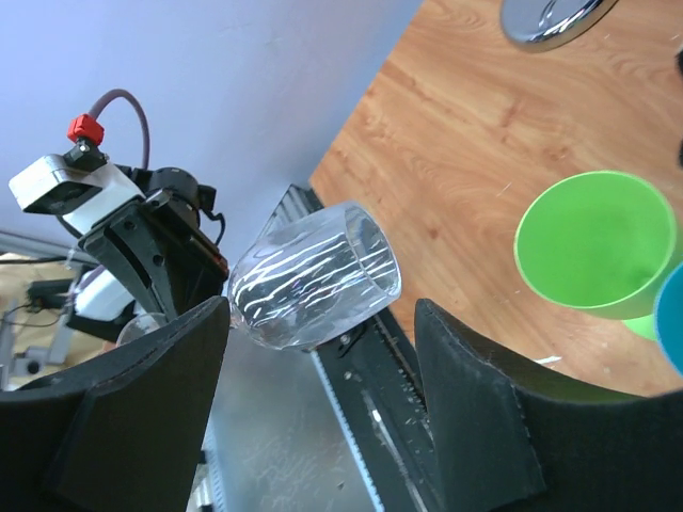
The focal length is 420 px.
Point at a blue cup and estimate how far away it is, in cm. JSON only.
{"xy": [669, 299], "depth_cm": 20.9}
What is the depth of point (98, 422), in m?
0.067
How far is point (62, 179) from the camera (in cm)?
27.5
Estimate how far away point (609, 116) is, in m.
0.410
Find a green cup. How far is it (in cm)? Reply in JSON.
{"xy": [599, 245], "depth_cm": 29.4}
